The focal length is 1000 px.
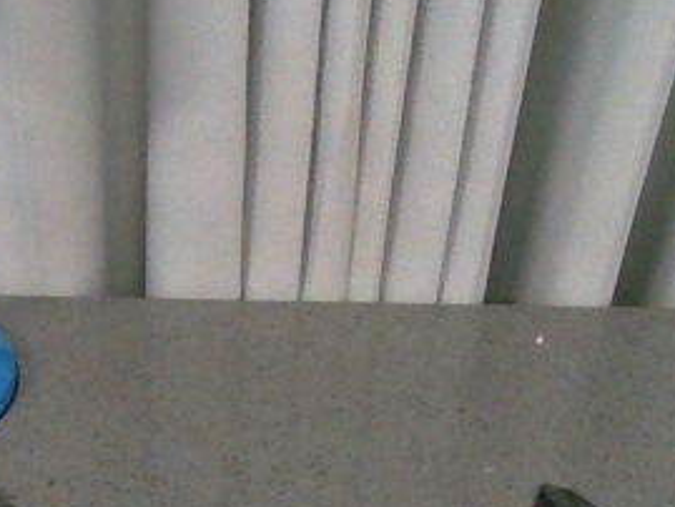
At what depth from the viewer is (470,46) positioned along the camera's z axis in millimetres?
555

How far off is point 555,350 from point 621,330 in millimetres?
53

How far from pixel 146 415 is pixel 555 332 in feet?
0.850

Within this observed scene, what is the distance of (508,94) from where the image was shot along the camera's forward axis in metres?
0.575

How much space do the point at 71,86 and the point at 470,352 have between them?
276 millimetres

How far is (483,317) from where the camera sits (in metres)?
0.637

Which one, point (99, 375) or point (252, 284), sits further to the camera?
point (252, 284)

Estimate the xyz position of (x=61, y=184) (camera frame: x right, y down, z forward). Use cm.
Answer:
(-16.3, -4.1, 57.8)

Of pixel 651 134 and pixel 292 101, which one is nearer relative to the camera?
pixel 292 101

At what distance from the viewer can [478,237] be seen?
62.7 centimetres

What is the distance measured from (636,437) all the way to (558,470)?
0.183ft

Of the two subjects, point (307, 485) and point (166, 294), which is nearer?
point (307, 485)

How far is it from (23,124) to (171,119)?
8.4cm

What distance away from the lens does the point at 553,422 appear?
1.805 ft

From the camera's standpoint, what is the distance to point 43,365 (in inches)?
21.47

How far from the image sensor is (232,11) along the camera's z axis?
1.719 ft

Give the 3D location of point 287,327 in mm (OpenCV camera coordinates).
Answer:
(-31, 45, 605)

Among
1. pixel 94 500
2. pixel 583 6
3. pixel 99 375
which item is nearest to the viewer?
pixel 94 500

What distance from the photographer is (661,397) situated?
581 mm

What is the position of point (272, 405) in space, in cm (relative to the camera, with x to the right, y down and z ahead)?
(-3.5, 8.1, 53.5)

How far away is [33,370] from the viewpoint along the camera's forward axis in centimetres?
54.0

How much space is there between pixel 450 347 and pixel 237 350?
126mm

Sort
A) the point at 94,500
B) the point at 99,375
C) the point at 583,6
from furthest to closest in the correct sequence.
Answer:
the point at 583,6 → the point at 99,375 → the point at 94,500
